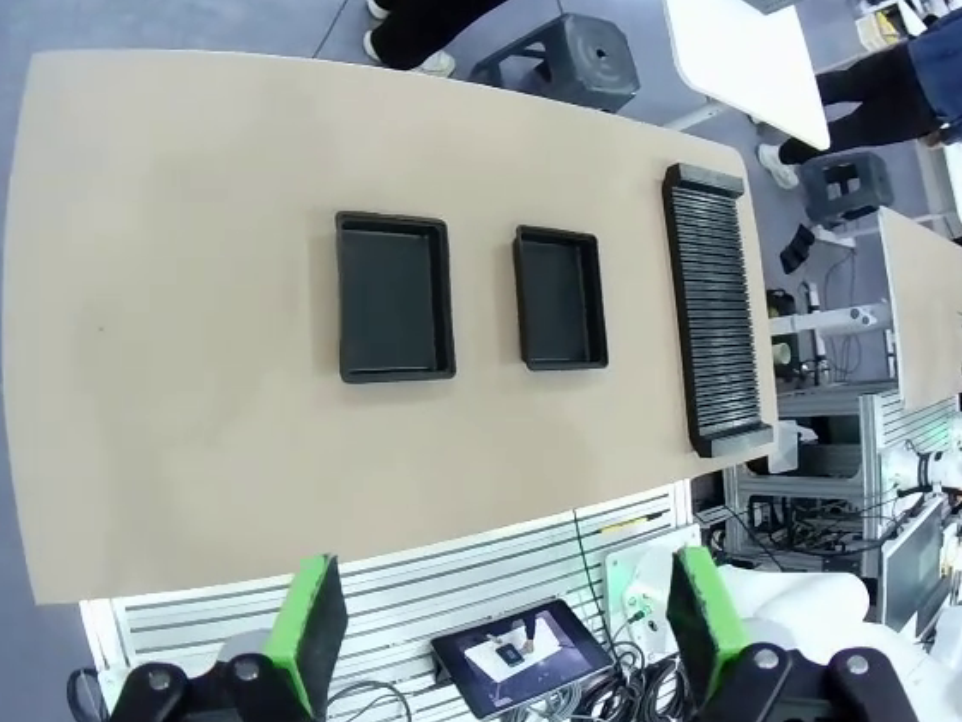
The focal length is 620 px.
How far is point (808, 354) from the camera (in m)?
2.666
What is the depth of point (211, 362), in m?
0.595
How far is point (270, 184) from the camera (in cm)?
63.5
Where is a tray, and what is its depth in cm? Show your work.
Pixel: (393, 256)
Edges: (340, 298), (449, 295)
Size in pixels = sqrt((449 - 340)**2 + (298 - 295)**2) = 109 px
Actual size ~ 12.9 cm
Depth = focal length * actual size / size in pixels = 620 * 12.9 / 109 = 73.4 cm
